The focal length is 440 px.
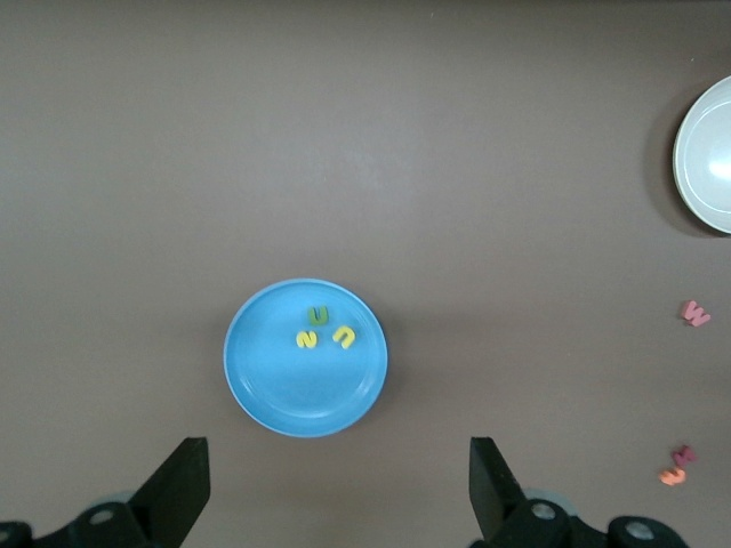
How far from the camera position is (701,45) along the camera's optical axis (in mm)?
543

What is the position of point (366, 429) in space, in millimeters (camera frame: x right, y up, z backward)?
(-4, -197, -576)

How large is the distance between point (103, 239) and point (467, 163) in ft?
1.497

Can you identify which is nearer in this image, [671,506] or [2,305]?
[2,305]

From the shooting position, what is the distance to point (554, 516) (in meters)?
0.101

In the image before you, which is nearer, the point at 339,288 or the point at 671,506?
the point at 339,288

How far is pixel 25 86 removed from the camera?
515 mm

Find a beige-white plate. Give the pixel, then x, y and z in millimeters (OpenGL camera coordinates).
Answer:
[709, 154], at (428, 156, -551)

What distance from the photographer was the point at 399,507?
1.932 feet

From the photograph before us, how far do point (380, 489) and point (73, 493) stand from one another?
0.399 metres

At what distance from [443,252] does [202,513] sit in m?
0.463

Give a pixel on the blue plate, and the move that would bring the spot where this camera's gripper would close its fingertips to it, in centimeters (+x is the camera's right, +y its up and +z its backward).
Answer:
(297, 395), offset (-8.0, -8.6, -39.7)

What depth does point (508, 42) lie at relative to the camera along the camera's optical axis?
533 mm

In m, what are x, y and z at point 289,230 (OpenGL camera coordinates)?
(-0.098, 0.060, -0.545)

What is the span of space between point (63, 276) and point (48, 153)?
0.148 m

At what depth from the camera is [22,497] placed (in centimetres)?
56.6

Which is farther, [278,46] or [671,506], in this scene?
[671,506]

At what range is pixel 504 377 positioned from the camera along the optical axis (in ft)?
1.889

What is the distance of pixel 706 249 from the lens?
56.9 cm
